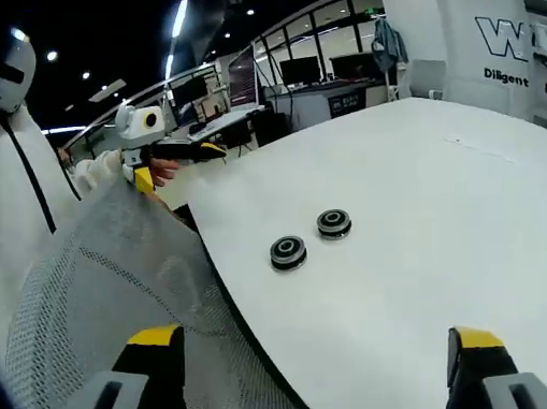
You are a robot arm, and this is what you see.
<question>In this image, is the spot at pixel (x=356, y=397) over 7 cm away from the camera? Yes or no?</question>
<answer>Yes.</answer>
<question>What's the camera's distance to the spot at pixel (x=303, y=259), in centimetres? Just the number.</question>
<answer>26.2</answer>
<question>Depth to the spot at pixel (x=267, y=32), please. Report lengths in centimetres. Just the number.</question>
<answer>428.1</answer>
